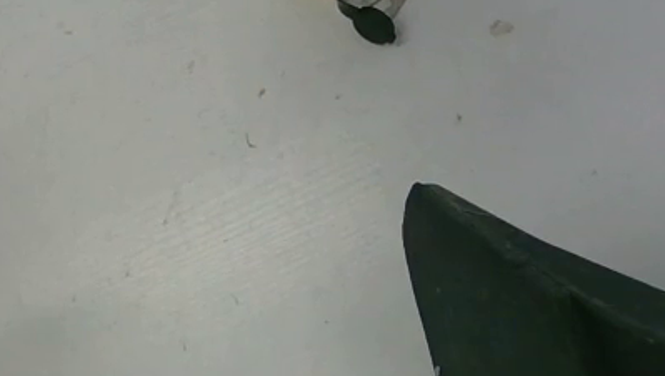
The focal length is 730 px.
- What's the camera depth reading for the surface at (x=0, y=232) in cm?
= 42.0
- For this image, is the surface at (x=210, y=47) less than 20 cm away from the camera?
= No
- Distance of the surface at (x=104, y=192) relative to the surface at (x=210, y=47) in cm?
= 10.6
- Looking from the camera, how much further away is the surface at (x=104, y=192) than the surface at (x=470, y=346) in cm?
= 29.2
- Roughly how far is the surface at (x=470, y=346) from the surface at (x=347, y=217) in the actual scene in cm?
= 27.3
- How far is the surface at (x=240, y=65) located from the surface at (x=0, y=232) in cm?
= 17.9
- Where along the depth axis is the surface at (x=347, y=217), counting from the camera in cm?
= 39.5
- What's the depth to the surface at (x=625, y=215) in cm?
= 37.8
